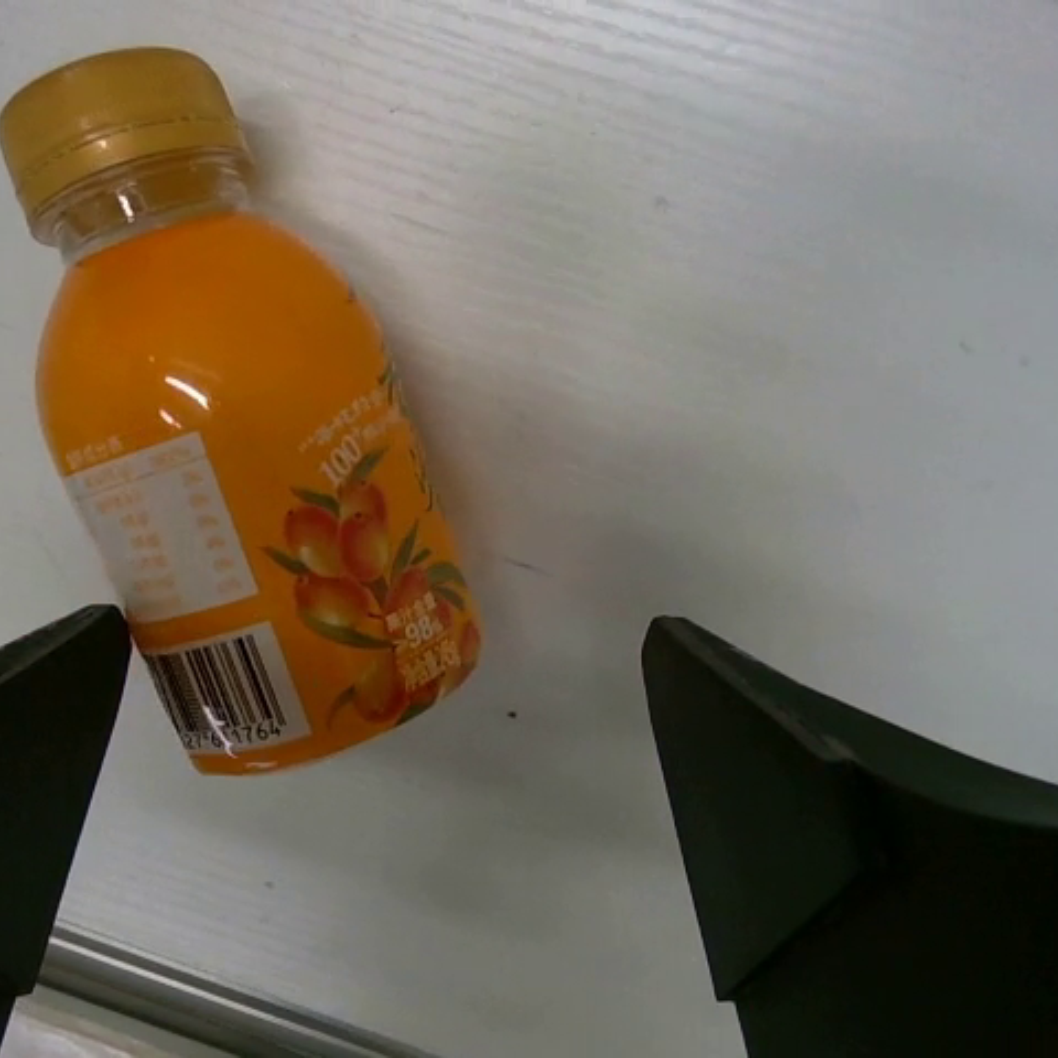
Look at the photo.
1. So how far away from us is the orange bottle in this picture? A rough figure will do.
5 inches.
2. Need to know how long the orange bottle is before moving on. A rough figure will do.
5 inches.
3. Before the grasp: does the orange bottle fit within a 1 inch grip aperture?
No.
